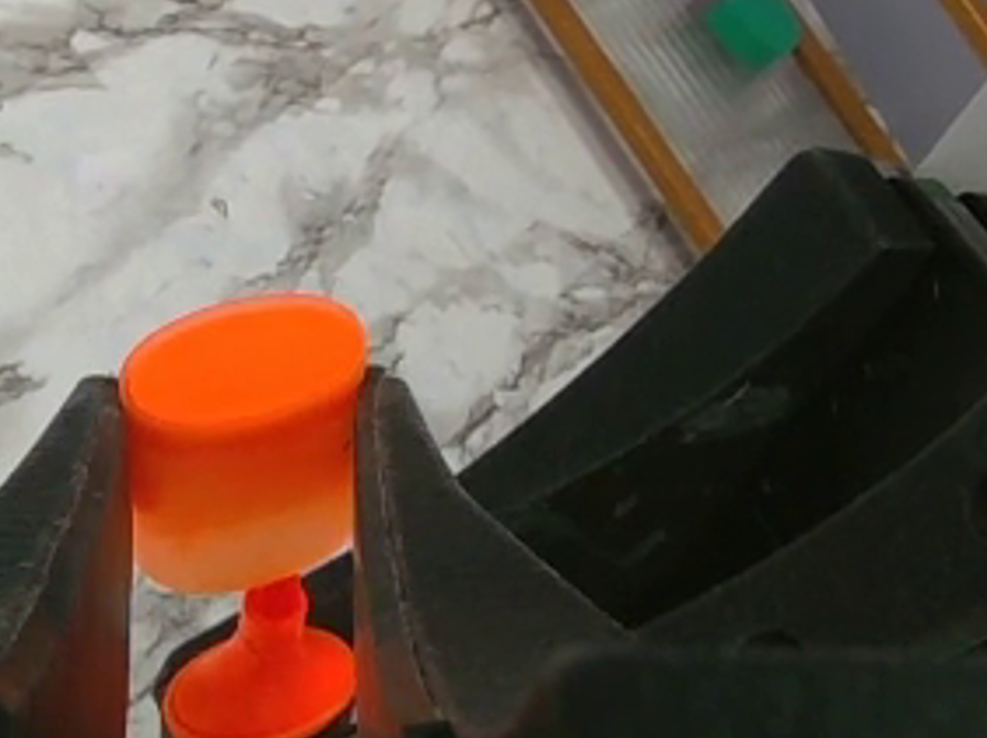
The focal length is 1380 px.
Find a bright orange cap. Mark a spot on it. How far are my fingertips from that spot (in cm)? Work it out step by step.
Where the fingertips would meet: pixel (250, 411), depth: about 14.9 cm
Bright orange cap: pixel (236, 393), depth: about 13.6 cm
Forward = object depth - fingertip depth = 13.6 - 14.9 = -1.3 cm
Right of the fingertips: about -0.1 cm
Down from the fingertips: about -0.3 cm
Straight-line distance = sqrt(forward^2 + right^2 + down^2) = sqrt((-1.3)^2 + (-0.1)^2 + (-0.3)^2) = 1.3 cm
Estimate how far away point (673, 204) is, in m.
0.626
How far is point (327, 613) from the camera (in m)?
0.190
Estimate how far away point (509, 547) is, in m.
0.097
